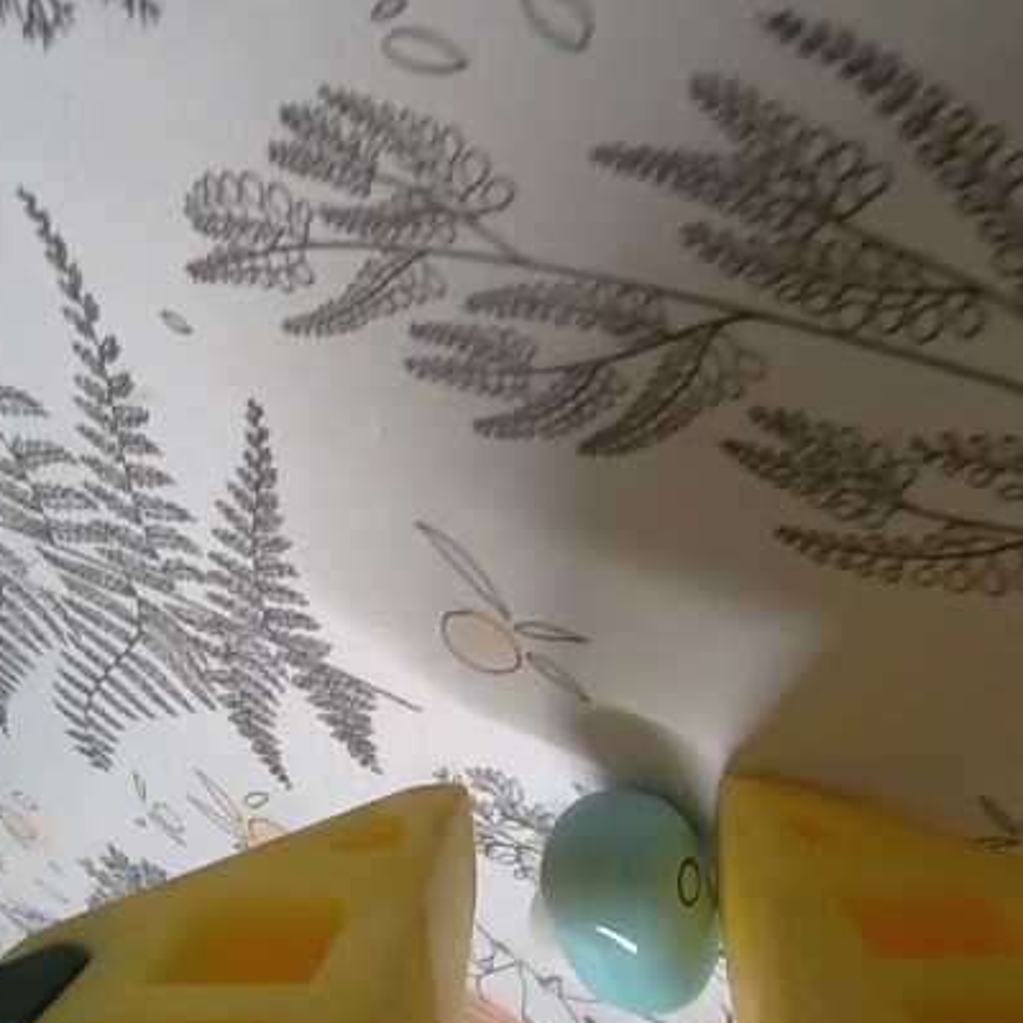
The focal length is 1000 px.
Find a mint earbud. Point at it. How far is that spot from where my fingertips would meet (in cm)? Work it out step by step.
Where the fingertips would meet: at (595, 827), depth ≈ 9.3 cm
Mint earbud: at (630, 896), depth ≈ 9.0 cm
Ahead = object depth - fingertip depth = 9.0 - 9.3 = -0.3 cm
Right of the fingertips ≈ 0.3 cm
Down from the fingertips ≈ 0.5 cm
Distance = sqrt(ahead^2 + right^2 + down^2) = sqrt((-0.3)^2 + 0.3^2 + 0.5^2) = 0.7 cm
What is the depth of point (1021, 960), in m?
0.06
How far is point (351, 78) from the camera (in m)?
0.07
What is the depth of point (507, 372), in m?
0.08
